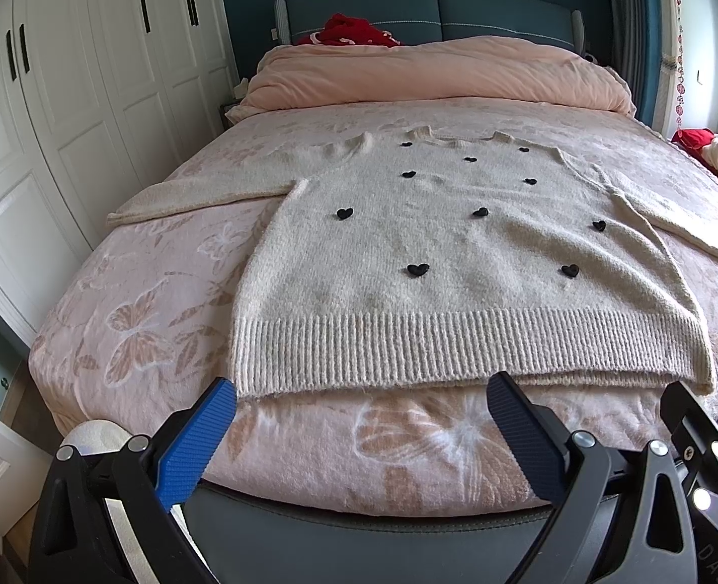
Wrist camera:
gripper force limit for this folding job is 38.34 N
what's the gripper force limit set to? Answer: 38.34 N
Which object lies further away from the lens, the spot at pixel 542,470 or the spot at pixel 386,437? Answer: the spot at pixel 386,437
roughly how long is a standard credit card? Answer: about 8.6 cm
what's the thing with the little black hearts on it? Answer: a knit sweater
Which object, the bed at 125,321 or the spot at pixel 248,104, has more distance to the camera? Answer: the spot at pixel 248,104
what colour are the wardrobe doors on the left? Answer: white
Estimate the depth separation of the spot at pixel 252,31 relative to the spot at pixel 559,265. [cm] Answer: 114.2 cm
Checking: how far is the pink duvet at 436,75 from my camera right now in cm? Answer: 80.4 cm
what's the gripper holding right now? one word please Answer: nothing
